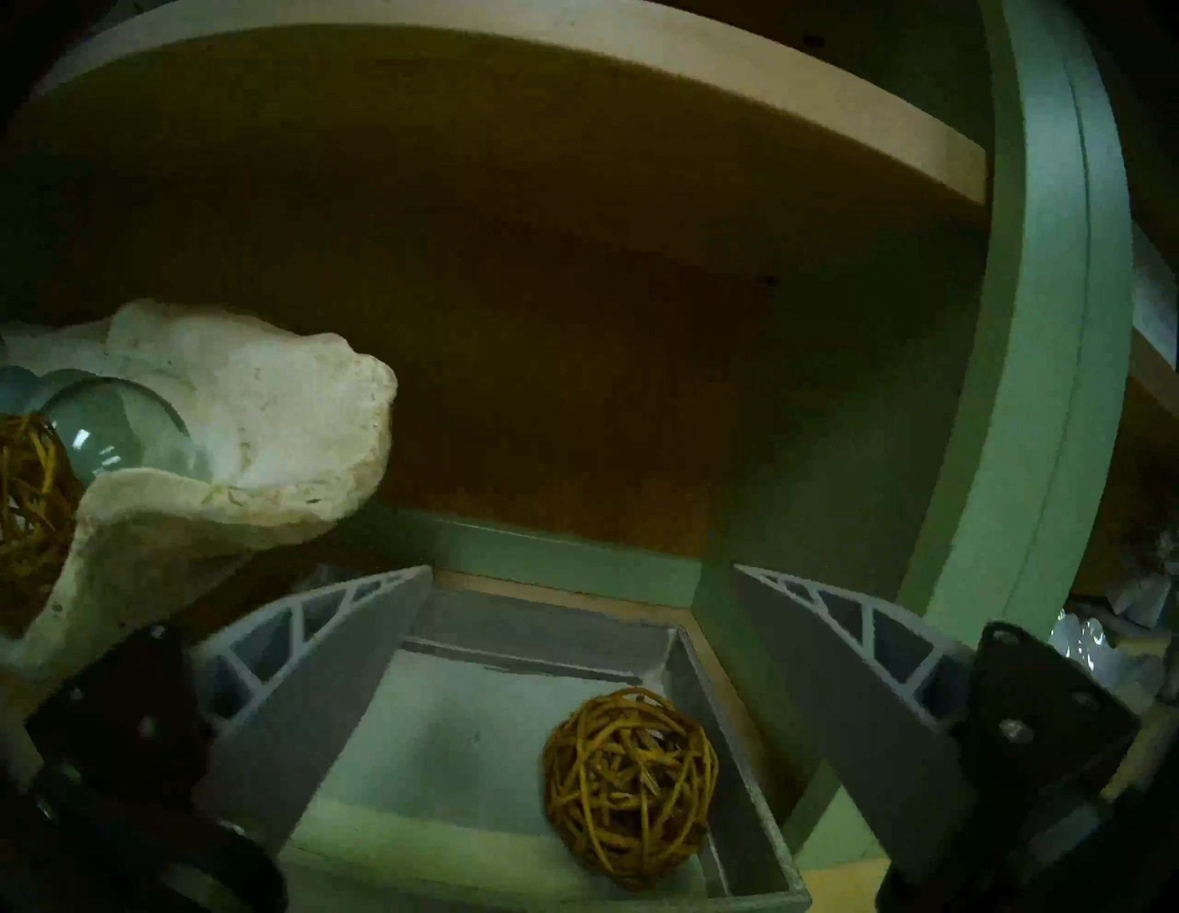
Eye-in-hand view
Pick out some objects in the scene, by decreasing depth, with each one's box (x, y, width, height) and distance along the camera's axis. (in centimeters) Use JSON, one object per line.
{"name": "gray rectangular tray", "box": [280, 588, 530, 325], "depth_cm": 20.0}
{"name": "brown wicker ball", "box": [543, 688, 175, 203], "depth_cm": 16.6}

